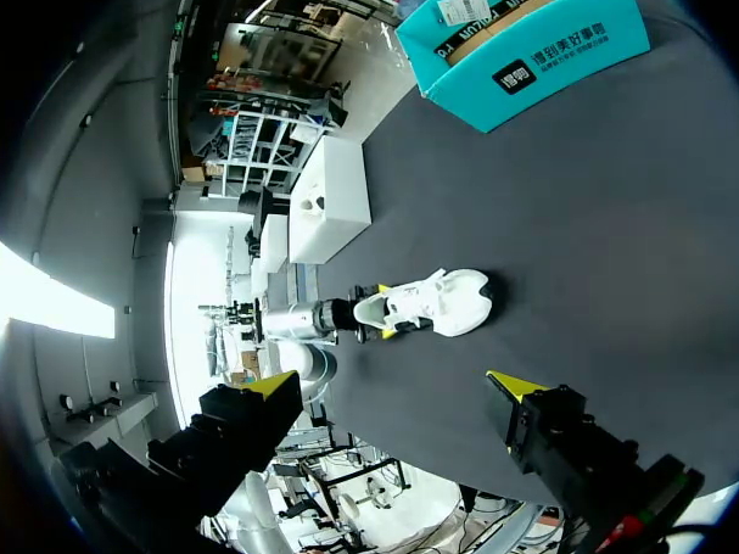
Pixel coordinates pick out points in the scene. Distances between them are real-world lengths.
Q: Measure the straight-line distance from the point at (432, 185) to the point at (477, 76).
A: Estimated: 10.5 in.
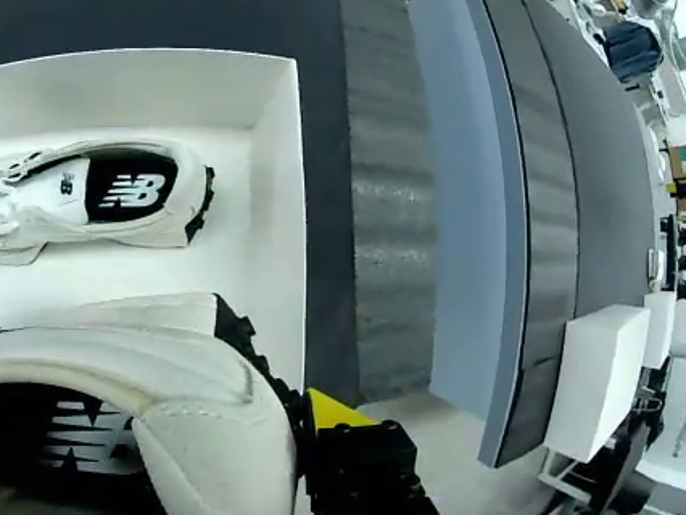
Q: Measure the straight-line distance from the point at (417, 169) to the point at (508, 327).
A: Estimated: 14.2 in.
